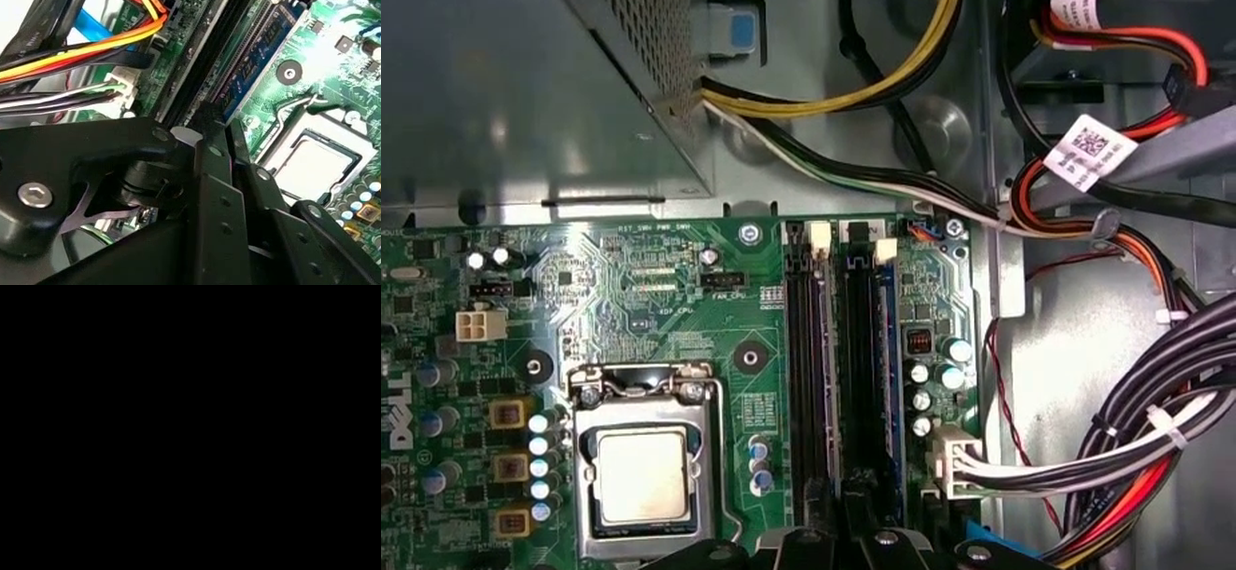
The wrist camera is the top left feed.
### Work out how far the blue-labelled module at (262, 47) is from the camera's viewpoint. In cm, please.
15.4

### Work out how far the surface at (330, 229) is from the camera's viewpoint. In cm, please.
11.5

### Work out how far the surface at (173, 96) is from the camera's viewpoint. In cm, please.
16.7

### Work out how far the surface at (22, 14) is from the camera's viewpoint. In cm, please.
18.0

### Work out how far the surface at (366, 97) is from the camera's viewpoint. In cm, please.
17.6

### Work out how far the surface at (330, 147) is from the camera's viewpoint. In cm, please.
18.5

